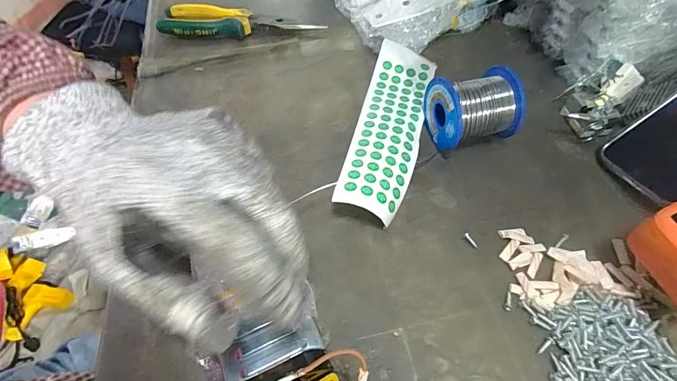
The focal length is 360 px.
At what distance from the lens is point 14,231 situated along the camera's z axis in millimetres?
1054

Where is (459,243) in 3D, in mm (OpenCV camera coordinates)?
(95, 42, 283)

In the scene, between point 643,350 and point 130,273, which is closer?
point 130,273

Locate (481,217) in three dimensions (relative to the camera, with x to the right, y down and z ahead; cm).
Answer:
(11.7, 2.2, 29.6)

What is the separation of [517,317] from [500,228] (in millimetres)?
70

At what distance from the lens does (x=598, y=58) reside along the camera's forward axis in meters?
0.355

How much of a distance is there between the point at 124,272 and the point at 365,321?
0.518 ft

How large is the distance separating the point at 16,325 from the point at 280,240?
47.29 inches

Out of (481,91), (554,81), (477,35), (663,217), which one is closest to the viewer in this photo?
(663,217)

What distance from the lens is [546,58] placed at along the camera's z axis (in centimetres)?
41.6

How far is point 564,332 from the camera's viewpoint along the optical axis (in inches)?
9.49

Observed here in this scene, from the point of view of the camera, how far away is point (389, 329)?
9.74 inches

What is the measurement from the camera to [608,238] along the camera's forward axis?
28.3 centimetres

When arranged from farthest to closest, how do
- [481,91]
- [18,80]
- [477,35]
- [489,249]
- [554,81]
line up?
[477,35]
[554,81]
[481,91]
[489,249]
[18,80]

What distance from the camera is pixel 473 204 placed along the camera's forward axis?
0.303 metres

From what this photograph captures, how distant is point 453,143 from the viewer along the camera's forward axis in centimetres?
31.4

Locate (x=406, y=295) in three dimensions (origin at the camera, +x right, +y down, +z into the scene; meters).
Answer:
(0.049, 0.076, 0.260)

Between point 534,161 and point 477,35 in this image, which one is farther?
point 477,35

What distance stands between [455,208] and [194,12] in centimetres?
38.6

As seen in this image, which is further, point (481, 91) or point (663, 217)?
point (481, 91)

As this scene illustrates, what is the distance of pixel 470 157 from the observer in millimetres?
331

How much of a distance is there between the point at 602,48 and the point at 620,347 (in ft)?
0.905

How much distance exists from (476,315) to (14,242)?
1304 mm
